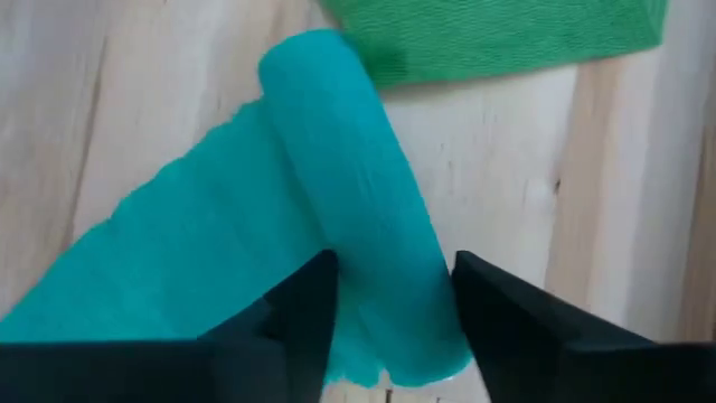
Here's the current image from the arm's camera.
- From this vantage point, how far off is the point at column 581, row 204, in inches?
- 4.6 inches
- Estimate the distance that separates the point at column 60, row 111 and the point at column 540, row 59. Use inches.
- 6.8 inches
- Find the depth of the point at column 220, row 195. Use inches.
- 4.7 inches
